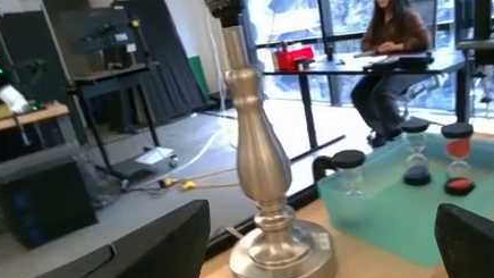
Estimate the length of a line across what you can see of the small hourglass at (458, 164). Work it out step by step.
Actual span ≈ 10.9 cm
Opposite edges: (457, 123), (459, 195)
Span in pixels = √((459 − 457)² + (195 − 123)²) = 72 px
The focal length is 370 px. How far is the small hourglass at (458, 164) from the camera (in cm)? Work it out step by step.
Depth = focal length × actual span / span in pixels = 370 × 10.9 / 72 = 56.0 cm
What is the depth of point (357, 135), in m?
3.369
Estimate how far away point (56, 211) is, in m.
2.525
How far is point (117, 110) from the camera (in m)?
3.918
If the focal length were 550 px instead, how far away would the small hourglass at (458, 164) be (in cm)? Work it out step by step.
Depth = focal length × actual span / span in pixels = 550 × 10.9 / 72 = 83.3 cm
